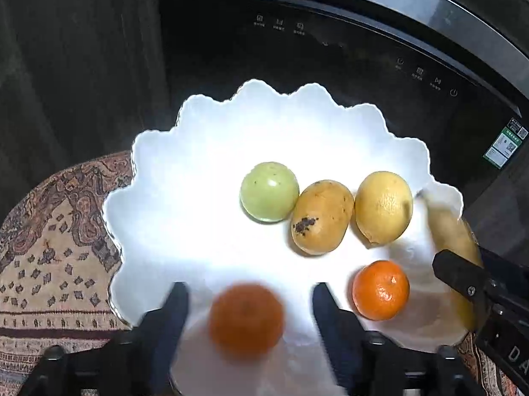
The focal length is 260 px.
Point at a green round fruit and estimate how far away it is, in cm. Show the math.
Pixel: (268, 194)
Endpoints: (250, 214), (289, 170)
Size in the image = √((289 - 250)² + (214 - 170)²) = 59 px
Actual size ≈ 4.7 cm
Depth = focal length × actual size / size in the image = 260 × 4.7 / 59 = 20.7 cm
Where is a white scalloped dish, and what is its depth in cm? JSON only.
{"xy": [179, 224], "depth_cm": 19.5}
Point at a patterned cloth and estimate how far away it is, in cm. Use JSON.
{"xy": [53, 262], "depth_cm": 19.3}
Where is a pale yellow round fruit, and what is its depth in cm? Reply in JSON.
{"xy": [384, 201], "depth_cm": 18.9}
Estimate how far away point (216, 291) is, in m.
0.19
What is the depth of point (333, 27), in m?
0.25
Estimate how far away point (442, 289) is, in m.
0.16
